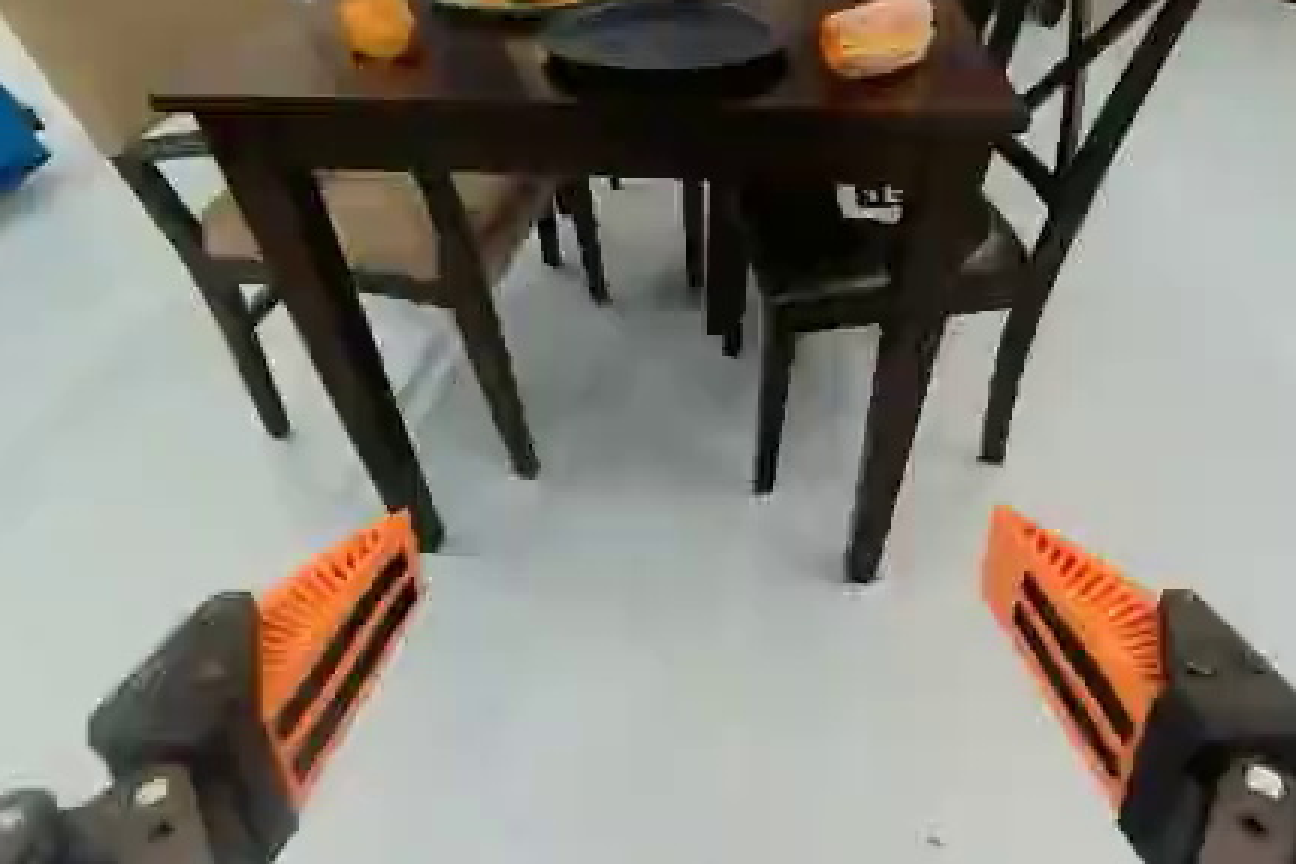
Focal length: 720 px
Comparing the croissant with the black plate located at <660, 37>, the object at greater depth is the black plate.
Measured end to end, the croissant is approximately 10.7 cm.
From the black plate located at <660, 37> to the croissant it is 23.9 cm.
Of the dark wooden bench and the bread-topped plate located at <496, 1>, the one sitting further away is the bread-topped plate.
